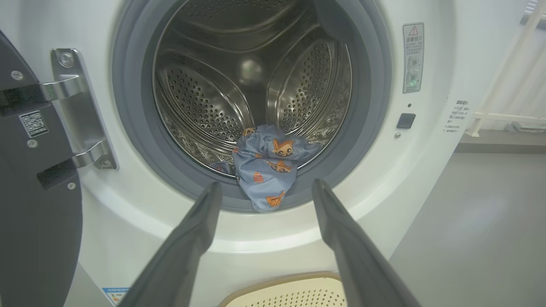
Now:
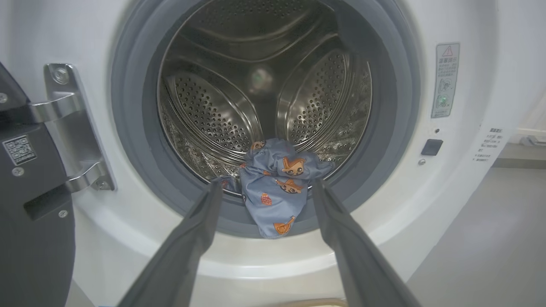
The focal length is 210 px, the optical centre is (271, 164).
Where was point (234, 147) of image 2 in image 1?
[227, 138]
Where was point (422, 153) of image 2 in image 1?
[397, 127]
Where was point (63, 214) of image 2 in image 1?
[71, 186]
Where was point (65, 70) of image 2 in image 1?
[70, 55]
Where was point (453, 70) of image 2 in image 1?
[419, 48]
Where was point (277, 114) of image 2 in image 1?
[267, 103]
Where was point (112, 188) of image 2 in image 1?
[114, 167]
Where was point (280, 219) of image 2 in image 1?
[272, 193]
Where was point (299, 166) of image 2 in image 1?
[288, 147]
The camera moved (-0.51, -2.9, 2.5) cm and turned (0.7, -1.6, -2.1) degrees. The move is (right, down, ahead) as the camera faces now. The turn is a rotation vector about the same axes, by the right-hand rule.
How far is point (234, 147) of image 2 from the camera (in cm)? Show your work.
Same point in image 1: (227, 138)
Lens distortion: small
Without the rotation = (227, 138) rotated by (-0.7, 1.6, 2.1) degrees = (234, 139)
Disparity in y = 139 - 147 = -8 px, too small to triangulate
Depth ~ 64.7 cm
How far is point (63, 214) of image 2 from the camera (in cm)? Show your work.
Same point in image 1: (71, 186)
Lens distortion: too large to triangulate
Depth ~ 19.2 cm
